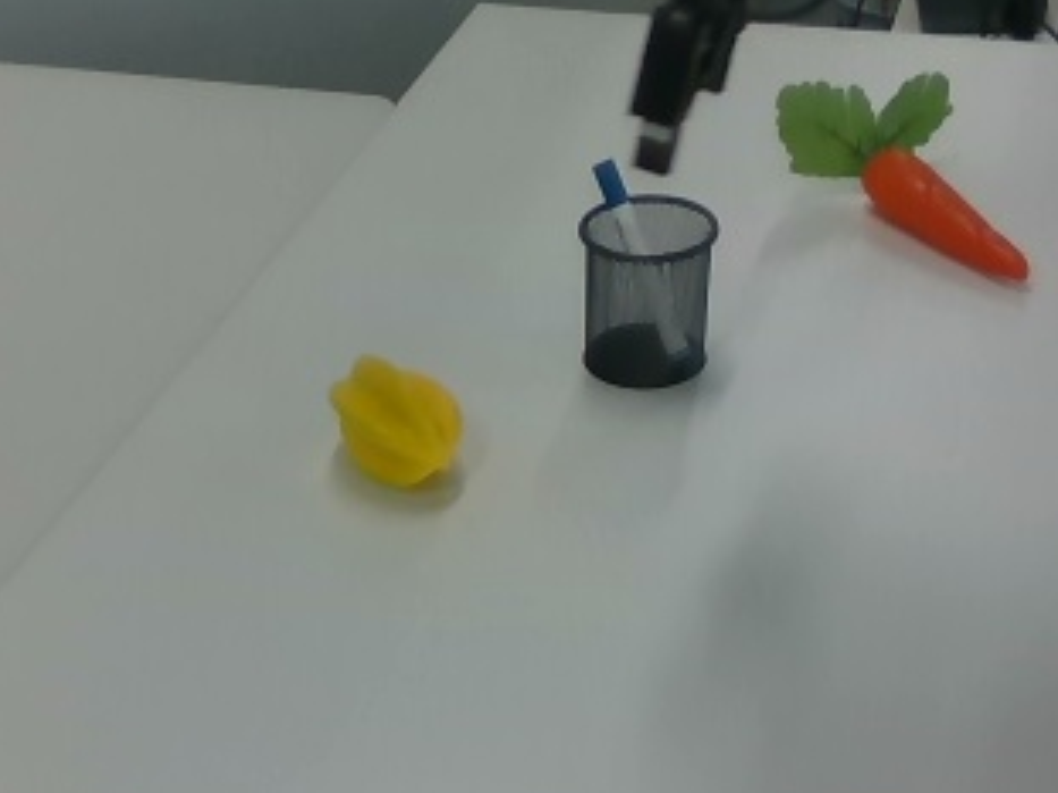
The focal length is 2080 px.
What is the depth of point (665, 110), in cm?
106.6
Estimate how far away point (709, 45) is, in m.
1.087
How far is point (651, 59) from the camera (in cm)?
105.1
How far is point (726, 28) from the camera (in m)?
1.072
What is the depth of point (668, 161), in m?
1.112
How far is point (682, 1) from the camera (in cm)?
105.6
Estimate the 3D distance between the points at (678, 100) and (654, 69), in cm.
2.0
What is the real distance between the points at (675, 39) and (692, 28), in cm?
1.0
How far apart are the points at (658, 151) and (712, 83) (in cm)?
10.1
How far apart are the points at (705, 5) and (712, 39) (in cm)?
2.6
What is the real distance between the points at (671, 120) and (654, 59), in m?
0.033
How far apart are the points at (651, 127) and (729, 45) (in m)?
0.101
